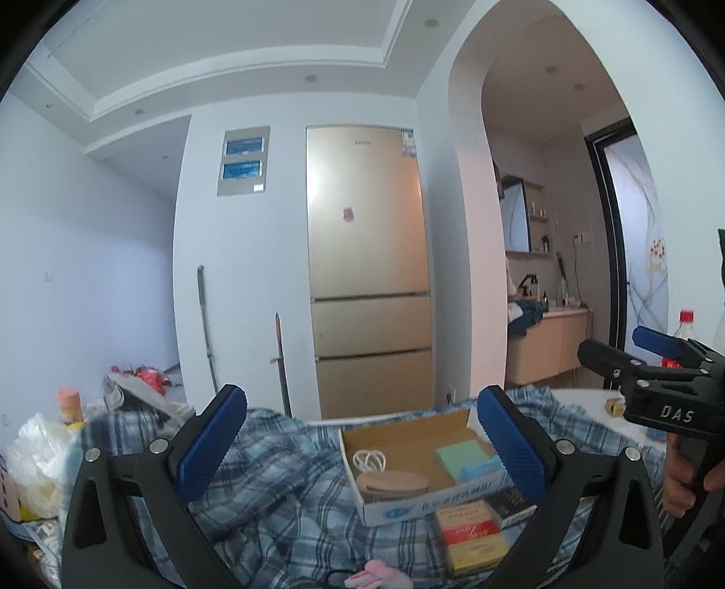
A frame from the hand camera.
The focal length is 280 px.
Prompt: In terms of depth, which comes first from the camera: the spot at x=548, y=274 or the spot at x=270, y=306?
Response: The spot at x=270, y=306.

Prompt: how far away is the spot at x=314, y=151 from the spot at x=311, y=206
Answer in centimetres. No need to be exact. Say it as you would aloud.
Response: Twenty-seven centimetres.

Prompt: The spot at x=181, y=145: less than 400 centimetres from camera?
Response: Yes.

